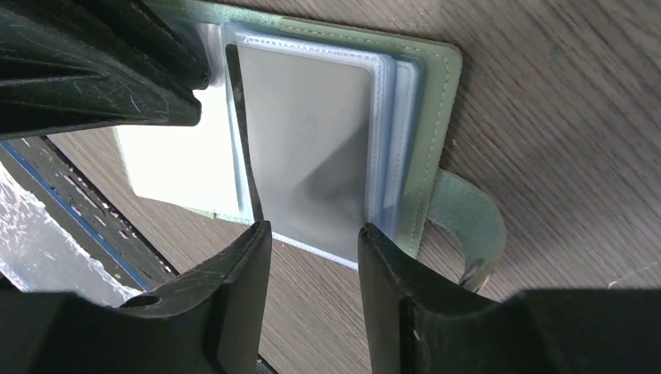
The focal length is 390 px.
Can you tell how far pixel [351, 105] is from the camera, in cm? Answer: about 12.0cm
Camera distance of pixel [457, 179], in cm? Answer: about 12.6cm
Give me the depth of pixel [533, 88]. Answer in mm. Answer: about 102mm
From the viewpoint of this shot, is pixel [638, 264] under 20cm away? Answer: yes
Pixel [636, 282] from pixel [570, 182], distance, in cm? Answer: about 3.9cm
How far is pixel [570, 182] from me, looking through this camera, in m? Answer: about 0.110m
